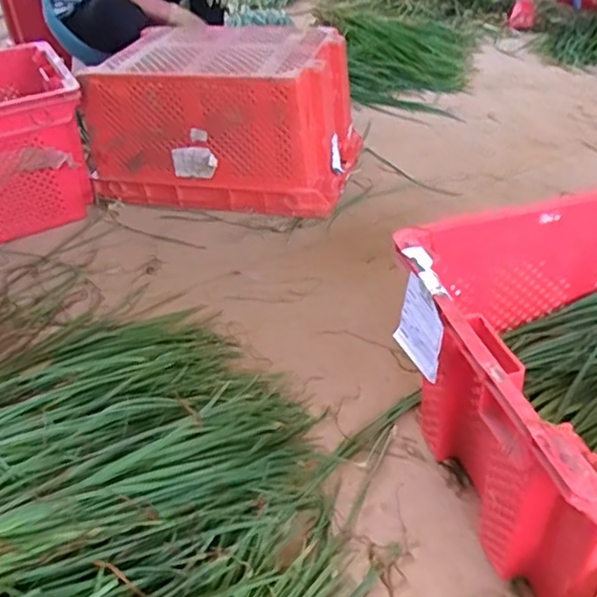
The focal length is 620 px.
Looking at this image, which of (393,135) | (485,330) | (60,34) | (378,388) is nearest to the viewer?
(485,330)

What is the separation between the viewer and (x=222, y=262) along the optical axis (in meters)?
1.328

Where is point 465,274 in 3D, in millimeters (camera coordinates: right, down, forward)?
(233, -33, 867)

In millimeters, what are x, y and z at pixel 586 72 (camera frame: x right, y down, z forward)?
(990, -779, 2139)

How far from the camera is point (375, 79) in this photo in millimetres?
2096

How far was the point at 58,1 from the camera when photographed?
79.70 inches

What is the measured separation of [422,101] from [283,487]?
1.512 meters

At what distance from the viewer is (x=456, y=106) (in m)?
1.952

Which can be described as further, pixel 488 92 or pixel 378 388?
pixel 488 92

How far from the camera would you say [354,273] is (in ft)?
4.222

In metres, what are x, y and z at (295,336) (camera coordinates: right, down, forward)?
(-0.005, 0.069, 1.146)

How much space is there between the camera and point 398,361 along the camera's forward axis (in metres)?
1.080

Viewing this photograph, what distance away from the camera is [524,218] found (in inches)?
32.82

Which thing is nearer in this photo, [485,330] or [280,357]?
[485,330]

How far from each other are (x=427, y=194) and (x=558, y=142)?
1.767 feet

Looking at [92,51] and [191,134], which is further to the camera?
[92,51]

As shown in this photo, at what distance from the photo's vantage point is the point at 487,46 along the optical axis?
94.66 inches

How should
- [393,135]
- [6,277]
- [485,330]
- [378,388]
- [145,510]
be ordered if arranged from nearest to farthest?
[485,330] → [145,510] → [378,388] → [6,277] → [393,135]

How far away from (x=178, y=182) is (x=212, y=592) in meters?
1.038

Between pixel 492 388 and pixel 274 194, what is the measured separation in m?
0.967

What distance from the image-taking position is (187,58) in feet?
4.884

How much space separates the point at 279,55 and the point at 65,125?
521mm

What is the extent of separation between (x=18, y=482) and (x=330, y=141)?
1.006 meters
